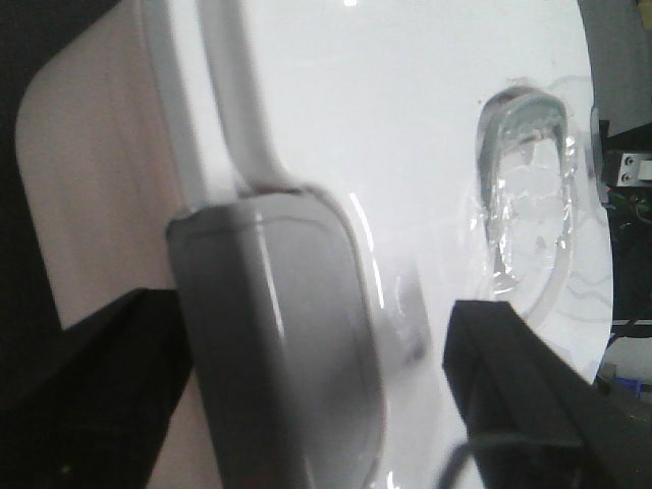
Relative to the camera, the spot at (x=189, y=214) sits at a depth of 3.4 inches.
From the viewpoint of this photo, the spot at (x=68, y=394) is 3.1 inches away.
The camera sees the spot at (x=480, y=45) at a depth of 6.7 inches.
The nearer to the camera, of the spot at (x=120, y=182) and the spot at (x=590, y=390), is the spot at (x=590, y=390).
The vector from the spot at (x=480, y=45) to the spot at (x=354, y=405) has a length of 5.0 inches.
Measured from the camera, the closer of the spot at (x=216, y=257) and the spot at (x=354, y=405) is the spot at (x=216, y=257).
